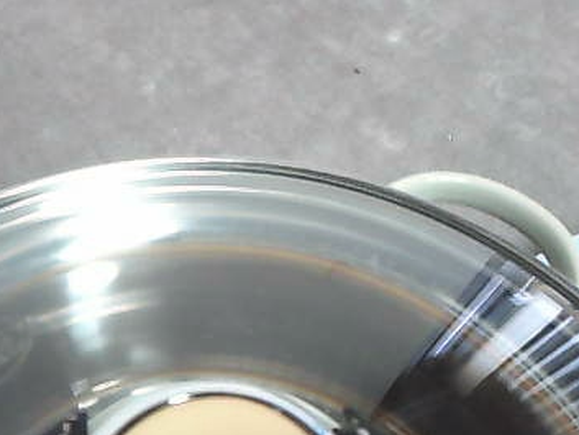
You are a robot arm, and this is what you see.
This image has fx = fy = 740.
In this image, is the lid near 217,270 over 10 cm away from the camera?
Yes.

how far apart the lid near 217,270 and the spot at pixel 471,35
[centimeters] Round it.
Just about 34 cm.

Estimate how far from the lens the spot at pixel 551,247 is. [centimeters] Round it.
Depth: 24 cm.

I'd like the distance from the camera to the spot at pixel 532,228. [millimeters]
The depth is 247 mm.

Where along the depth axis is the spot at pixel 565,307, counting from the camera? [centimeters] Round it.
About 21 cm from the camera.

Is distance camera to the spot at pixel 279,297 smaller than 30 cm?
Yes.

